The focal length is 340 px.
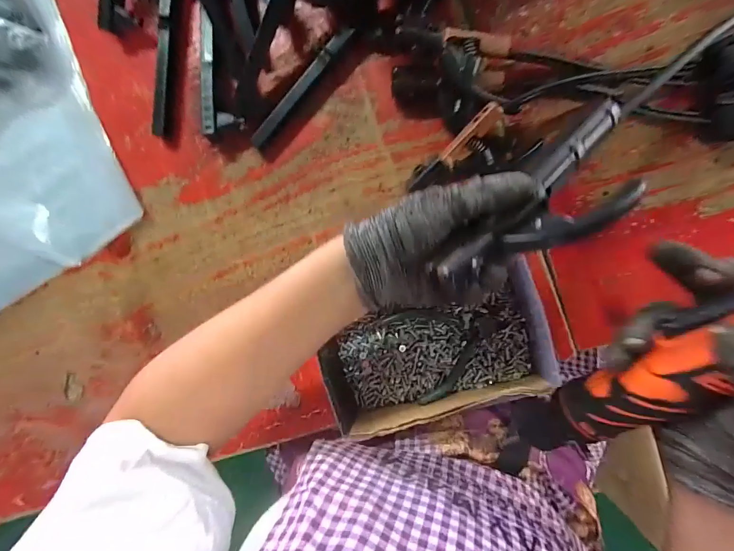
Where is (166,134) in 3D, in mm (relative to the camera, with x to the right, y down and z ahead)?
(-219, -154, 376)

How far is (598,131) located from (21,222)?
62.5cm

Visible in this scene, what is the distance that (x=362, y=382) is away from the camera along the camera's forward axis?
1.173ft

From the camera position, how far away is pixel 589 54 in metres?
0.322

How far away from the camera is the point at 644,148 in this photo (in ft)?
1.046

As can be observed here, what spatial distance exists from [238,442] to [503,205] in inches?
14.56

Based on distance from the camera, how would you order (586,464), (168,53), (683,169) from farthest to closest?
1. (586,464)
2. (168,53)
3. (683,169)

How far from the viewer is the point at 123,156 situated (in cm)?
39.1

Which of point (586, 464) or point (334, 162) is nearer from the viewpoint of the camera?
point (334, 162)

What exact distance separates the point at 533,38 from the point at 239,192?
1.085ft

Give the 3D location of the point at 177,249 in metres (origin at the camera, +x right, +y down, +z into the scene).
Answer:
(-0.214, -0.030, 0.390)

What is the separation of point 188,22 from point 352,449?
451mm

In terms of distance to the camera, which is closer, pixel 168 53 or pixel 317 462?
pixel 317 462

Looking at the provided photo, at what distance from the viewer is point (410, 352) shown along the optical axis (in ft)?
1.136

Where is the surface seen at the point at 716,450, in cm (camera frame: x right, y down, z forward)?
(17.7, 8.8, 17.4)

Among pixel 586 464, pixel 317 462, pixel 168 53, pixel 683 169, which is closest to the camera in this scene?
pixel 317 462

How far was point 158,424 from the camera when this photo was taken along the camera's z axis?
0.733ft

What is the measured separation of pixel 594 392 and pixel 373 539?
16.0cm

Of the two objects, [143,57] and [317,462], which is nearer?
[317,462]

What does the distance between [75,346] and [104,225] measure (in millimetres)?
148

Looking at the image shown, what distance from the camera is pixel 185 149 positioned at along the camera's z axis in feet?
1.267

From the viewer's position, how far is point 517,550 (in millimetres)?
199

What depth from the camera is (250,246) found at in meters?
0.377
